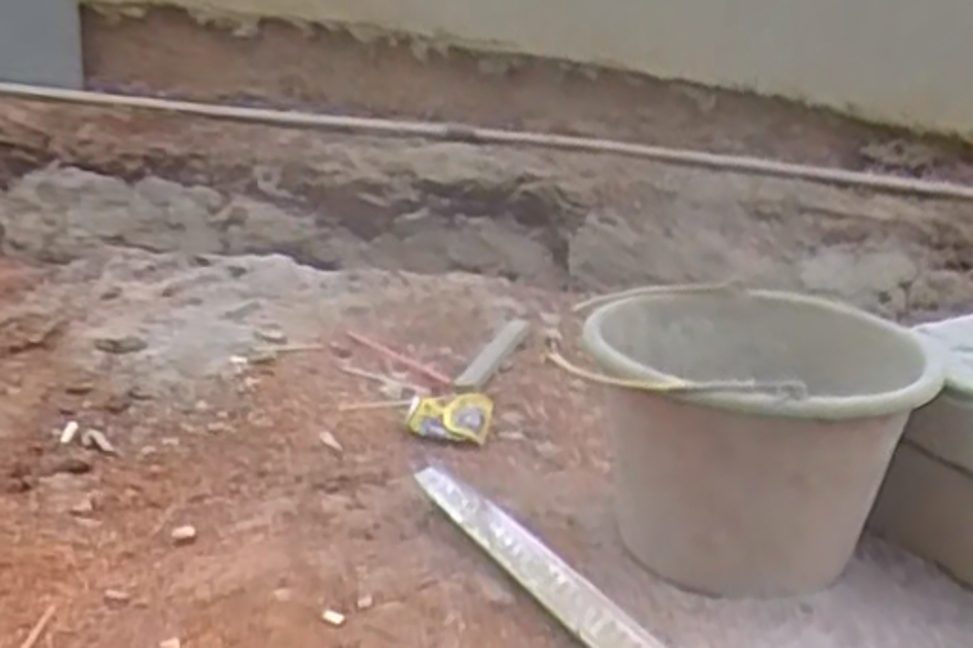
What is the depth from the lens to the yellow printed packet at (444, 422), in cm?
122.1
